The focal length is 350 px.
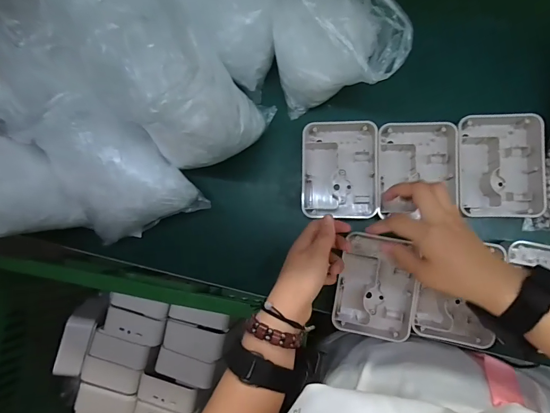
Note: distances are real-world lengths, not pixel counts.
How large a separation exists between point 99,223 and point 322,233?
32.2 cm

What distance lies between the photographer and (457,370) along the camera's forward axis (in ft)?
1.157

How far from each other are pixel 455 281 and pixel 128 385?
51.6 centimetres

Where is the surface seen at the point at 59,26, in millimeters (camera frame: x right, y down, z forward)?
(-232, -194, 391)

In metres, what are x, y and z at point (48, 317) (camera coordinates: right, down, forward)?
(-0.396, 0.195, 0.637)

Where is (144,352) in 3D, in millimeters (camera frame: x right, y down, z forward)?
(-203, 230, 561)

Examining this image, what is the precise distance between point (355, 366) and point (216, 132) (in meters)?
0.312

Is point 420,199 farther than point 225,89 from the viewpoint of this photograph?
No

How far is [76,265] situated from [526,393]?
635 millimetres

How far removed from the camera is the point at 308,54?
400 millimetres

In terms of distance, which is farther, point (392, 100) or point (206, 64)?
point (392, 100)

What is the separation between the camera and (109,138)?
0.440m

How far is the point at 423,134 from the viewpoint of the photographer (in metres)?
0.467

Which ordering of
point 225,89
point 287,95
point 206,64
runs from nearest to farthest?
point 206,64
point 225,89
point 287,95

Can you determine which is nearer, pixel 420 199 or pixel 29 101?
pixel 420 199

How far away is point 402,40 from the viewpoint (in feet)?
1.102

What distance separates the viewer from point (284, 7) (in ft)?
1.270

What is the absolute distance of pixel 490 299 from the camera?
290 millimetres

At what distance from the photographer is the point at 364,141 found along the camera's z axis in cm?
48.0

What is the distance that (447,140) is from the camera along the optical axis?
0.457 metres

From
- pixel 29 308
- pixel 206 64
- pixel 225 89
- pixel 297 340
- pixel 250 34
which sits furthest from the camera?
pixel 29 308

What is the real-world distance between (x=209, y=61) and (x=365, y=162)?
0.239 m

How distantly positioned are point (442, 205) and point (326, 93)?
213mm
